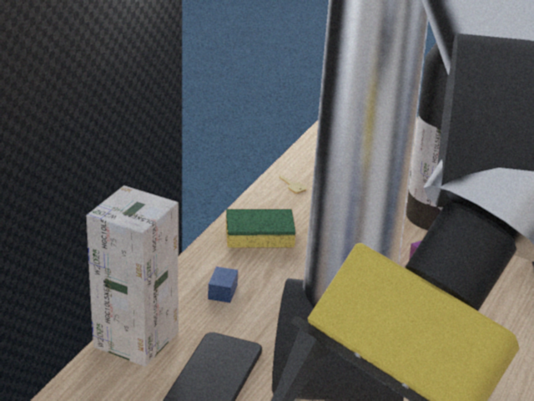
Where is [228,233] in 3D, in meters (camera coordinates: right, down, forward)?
(-0.050, 0.043, 1.412)

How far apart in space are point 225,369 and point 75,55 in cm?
63.6

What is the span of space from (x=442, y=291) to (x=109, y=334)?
0.647 metres

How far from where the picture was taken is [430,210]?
1.464 meters

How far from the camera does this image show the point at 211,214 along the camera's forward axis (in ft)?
9.236

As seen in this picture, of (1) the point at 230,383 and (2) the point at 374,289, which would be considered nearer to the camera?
(2) the point at 374,289

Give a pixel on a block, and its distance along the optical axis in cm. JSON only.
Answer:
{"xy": [223, 284], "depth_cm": 131.5}

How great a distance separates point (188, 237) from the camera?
8.913ft

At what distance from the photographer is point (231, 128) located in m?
3.231

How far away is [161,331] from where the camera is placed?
4.020ft

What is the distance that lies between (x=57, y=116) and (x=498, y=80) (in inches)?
43.12

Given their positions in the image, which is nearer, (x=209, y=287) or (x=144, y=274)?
(x=144, y=274)

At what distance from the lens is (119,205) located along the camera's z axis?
1164 mm

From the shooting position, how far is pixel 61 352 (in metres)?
1.826

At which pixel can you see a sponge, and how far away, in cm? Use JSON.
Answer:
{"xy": [259, 228], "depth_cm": 142.0}

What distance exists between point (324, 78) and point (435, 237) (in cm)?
30.4

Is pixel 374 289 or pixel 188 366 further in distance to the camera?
pixel 188 366

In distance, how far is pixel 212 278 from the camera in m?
1.324

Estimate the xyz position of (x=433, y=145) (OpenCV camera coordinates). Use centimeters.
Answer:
(21.7, -7.1, 141.7)
